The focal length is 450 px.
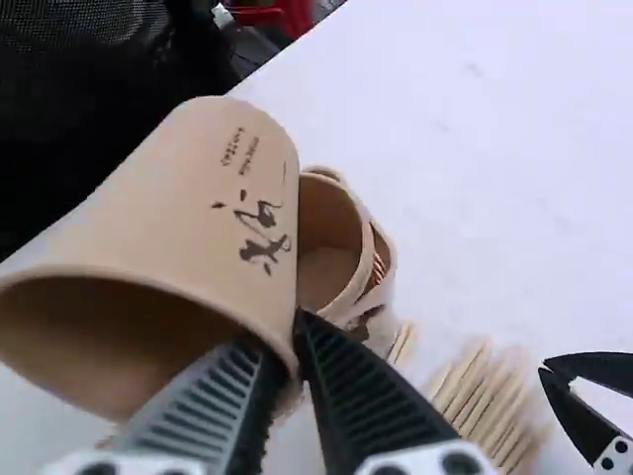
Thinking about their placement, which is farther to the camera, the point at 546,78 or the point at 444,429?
the point at 546,78

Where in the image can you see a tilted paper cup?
(199, 228)

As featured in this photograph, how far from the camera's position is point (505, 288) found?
32.4 cm

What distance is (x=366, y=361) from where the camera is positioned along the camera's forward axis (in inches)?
4.19

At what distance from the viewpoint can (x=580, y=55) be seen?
381 millimetres

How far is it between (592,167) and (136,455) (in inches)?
14.52

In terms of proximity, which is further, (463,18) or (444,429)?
(463,18)

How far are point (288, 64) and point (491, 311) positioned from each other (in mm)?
293

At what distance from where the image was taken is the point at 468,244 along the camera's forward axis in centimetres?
33.8

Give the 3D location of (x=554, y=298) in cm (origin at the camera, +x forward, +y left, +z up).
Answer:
(31.6, -16.8, -4.2)

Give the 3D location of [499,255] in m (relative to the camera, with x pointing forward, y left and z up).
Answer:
(0.332, -0.136, -0.013)

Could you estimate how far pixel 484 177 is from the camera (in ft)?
1.16

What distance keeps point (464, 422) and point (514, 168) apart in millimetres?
193

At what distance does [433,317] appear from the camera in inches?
12.88

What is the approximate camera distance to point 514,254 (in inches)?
12.98

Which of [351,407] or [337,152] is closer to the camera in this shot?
[351,407]

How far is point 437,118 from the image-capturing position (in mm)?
381

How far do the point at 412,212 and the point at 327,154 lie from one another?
9.3 cm
